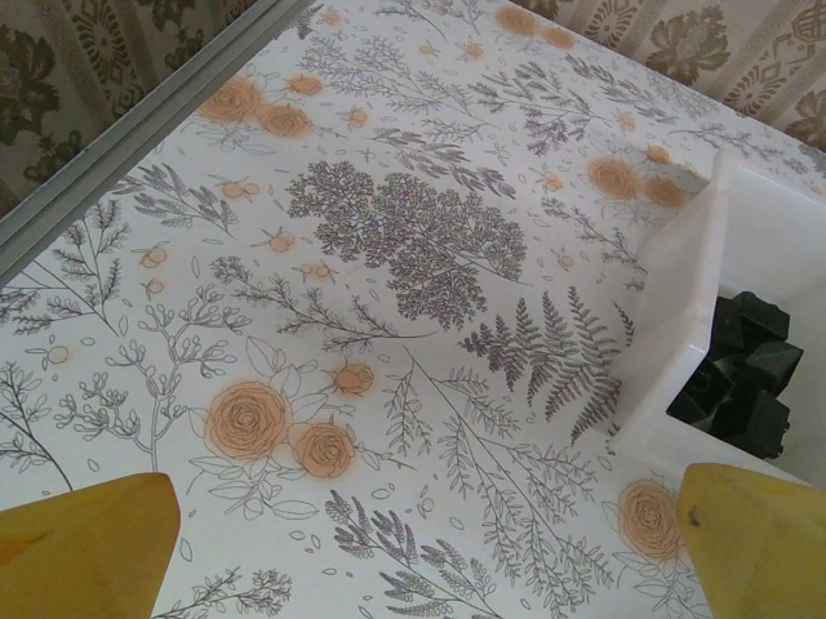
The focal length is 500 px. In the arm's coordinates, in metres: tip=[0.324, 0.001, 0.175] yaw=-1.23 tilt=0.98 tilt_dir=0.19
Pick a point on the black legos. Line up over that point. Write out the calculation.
Black legos: at (745, 375)
Where the gripper would land: (347, 552)
Error right in the picture ≈ 0.220 m
Error up in the picture ≈ 0.091 m
Picture right, in the arm's axes = (cos(yaw), sin(yaw)) = (cos(-1.23), sin(-1.23)) = (0.334, -0.942)
Picture up, in the arm's axes = (-sin(yaw), cos(yaw)) = (0.942, 0.334)
Move = error right · picture right + error up · picture up = 0.220 · (0.334, -0.942) + 0.091 · (0.942, 0.334) = (0.159, -0.177) m
New position = tip + move = (0.324, 0.001) + (0.159, -0.177) = (0.483, -0.176) m
Length of the move = √(0.159² + (-0.177)²) = 0.238 m
Lined up before the move (within 0.02 m)? 0.238 ≥ 0.02, so no
